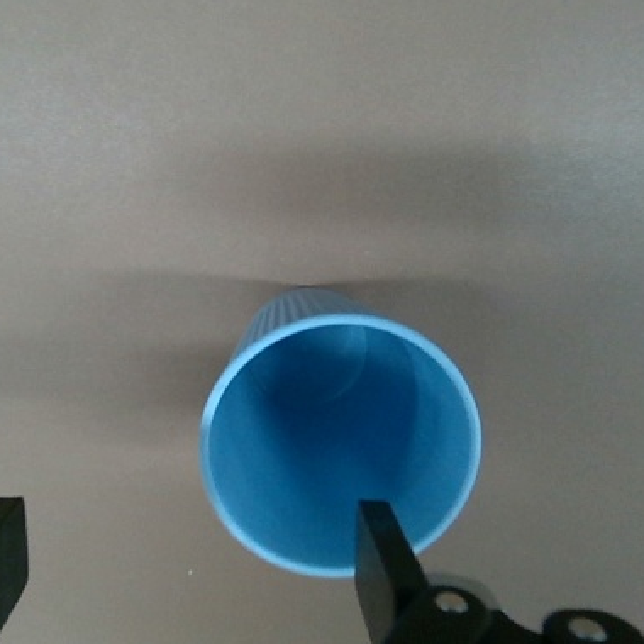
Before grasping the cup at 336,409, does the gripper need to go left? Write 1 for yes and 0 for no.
0

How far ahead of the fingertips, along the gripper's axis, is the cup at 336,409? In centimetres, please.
12.7 centimetres

